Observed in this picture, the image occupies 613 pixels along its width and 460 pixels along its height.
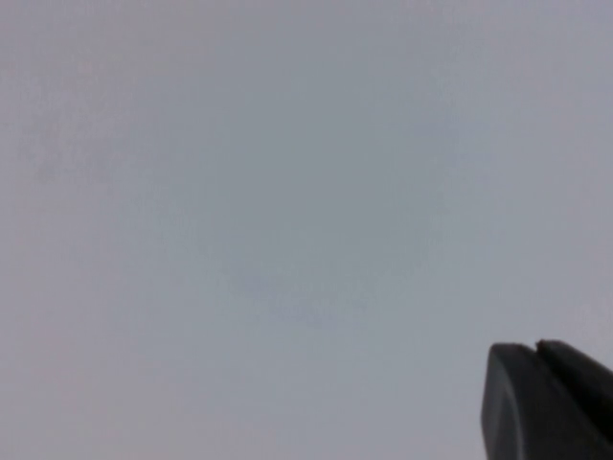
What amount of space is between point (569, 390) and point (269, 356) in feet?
1.46

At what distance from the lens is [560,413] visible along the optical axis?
0.08 metres

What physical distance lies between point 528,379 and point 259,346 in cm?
44.2

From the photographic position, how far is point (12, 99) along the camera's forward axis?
0.50m

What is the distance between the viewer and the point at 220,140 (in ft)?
1.63

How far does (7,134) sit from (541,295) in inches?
18.79

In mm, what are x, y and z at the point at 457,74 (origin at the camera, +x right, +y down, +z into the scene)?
(122, -132, 479)

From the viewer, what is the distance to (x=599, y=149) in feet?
1.58

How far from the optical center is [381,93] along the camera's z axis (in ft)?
1.59

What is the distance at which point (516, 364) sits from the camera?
0.10 m

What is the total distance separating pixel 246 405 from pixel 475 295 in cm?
22.7

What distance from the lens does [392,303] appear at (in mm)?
513

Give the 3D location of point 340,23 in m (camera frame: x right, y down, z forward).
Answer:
(0.026, -0.173, 0.475)

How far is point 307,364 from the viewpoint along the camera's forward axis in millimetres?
523

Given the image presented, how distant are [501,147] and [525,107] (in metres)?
0.04

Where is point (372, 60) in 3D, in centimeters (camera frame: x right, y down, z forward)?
(5.2, -14.4, 47.9)

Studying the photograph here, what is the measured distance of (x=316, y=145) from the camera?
1.617ft

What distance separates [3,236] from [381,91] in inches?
13.78
